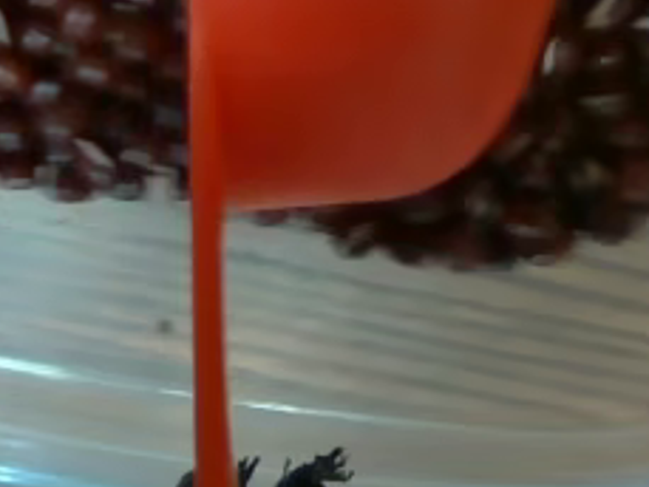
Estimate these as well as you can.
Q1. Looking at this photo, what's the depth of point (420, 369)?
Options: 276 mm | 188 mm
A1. 188 mm

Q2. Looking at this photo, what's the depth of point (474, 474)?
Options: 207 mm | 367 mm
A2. 207 mm

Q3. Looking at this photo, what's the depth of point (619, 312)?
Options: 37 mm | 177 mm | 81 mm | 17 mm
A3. 177 mm

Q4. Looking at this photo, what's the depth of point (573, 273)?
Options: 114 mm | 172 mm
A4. 172 mm

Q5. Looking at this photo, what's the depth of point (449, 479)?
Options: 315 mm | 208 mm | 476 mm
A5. 208 mm

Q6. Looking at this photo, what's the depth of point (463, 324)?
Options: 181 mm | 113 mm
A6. 181 mm

